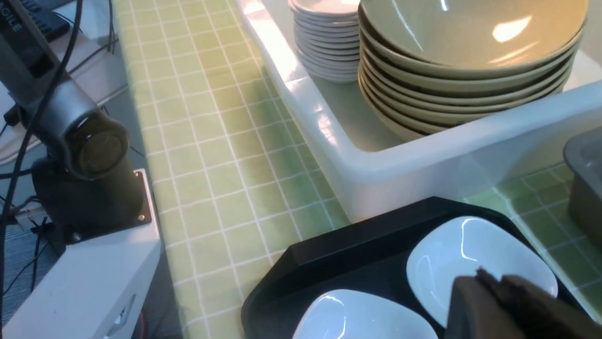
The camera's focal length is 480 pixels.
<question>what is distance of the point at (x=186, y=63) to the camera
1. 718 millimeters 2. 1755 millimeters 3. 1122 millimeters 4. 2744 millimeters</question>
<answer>1.</answer>
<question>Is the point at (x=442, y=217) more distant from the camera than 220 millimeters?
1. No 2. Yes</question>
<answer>2.</answer>
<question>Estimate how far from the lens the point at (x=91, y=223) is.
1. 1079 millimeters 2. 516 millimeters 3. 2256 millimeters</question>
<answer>2.</answer>
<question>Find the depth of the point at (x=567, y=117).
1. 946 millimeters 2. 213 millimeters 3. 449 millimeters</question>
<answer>3.</answer>
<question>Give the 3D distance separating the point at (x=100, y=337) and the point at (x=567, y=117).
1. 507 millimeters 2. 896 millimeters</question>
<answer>1.</answer>
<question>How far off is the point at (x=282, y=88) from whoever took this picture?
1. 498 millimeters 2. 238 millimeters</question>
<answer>1.</answer>
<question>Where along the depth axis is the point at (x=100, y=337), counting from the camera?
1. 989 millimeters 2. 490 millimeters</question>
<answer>2.</answer>
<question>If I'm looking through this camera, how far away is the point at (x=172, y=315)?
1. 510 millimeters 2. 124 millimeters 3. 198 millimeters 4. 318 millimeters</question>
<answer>1.</answer>
